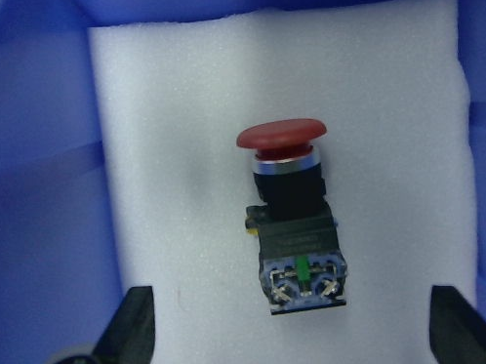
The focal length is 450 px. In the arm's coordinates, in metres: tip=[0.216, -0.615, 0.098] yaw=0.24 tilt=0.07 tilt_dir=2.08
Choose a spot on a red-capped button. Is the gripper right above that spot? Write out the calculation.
Red-capped button: pixel (279, 140)
Spot straight below the gripper: (293, 268)
Offset right in the image ≈ -0.004 m
Offset up in the image ≈ 0.054 m
Image right, in the arm's axes = (cos(yaw), sin(yaw)) = (cos(0.24), sin(0.24)) = (0.971, 0.238)
Image up, in the arm's axes = (-sin(yaw), cos(yaw)) = (-0.238, 0.971)
Move = offset right × image right + offset up × image up = -0.004 × (0.971, 0.238) + 0.054 × (-0.238, 0.971) = (-0.017, 0.051) m
Goal = tip + move = (0.216, -0.615) + (-0.017, 0.051) = (0.199, -0.564) m
Length of the move = √((-0.017)² + 0.051²) = 0.054 m
Lined up (within 0.02 m)? 0.054 ≥ 0.02, so no
